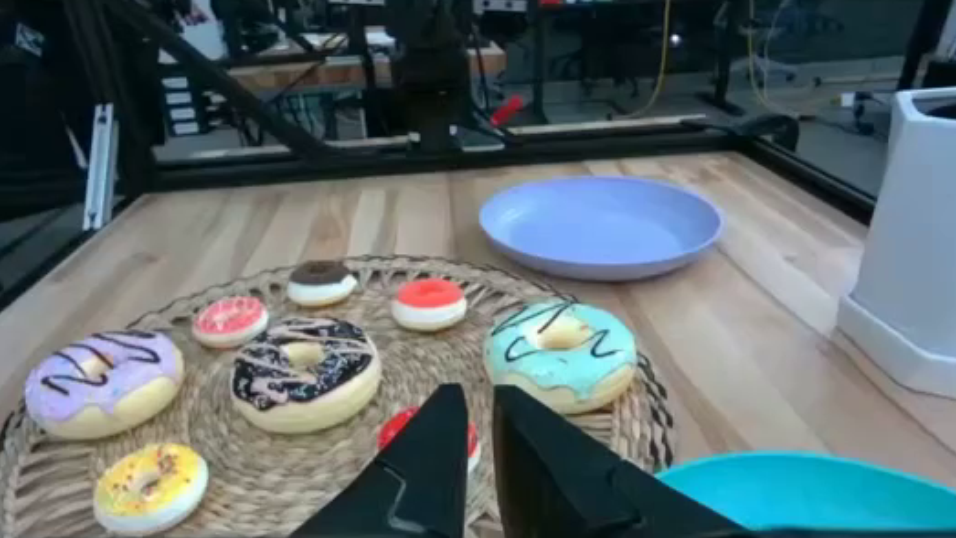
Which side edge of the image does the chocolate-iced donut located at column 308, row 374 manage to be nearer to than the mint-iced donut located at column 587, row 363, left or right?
left
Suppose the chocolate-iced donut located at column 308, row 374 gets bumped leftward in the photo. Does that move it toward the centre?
no
